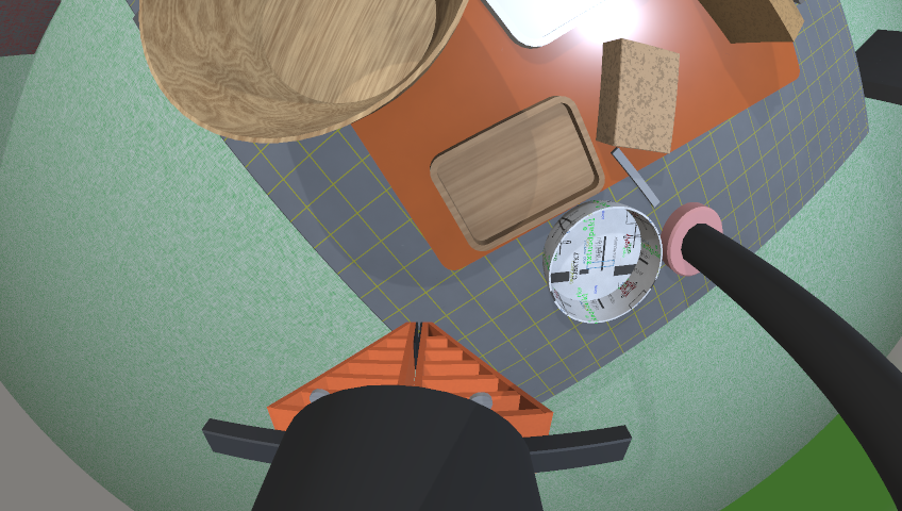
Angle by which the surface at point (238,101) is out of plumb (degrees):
5°
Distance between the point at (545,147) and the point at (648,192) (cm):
13.1 centimetres
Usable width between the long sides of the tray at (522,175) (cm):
9.1 centimetres
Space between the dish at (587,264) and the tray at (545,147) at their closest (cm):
0.7 centimetres
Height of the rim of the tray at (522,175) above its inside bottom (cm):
1.3 centimetres
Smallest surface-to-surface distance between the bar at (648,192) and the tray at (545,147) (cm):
2.2 centimetres
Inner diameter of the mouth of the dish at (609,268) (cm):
12.8 centimetres
